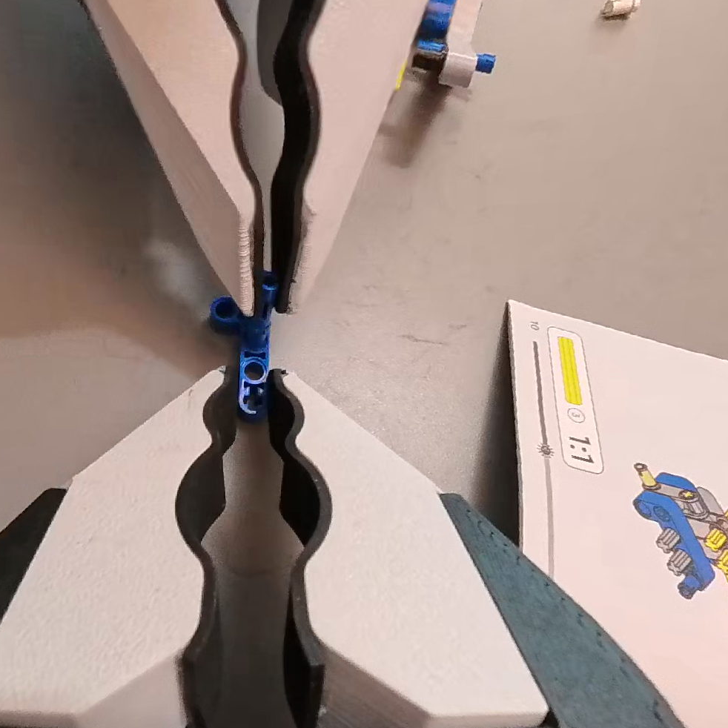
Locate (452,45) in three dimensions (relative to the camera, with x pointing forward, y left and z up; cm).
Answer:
(19.7, -2.3, 9.1)

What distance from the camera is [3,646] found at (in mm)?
60

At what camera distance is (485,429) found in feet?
0.551

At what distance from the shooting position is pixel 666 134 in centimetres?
22.7

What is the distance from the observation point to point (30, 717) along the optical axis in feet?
0.175

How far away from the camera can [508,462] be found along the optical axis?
0.166 metres

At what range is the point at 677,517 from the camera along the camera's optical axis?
0.505 ft

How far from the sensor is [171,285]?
6.20 inches

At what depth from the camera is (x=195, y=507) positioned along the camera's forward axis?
3.72 inches

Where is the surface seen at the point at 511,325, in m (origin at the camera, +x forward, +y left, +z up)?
(0.178, -0.038, 0.008)

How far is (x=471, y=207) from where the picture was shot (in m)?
0.195

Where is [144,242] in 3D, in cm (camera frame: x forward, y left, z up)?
(16.0, 6.1, 3.2)
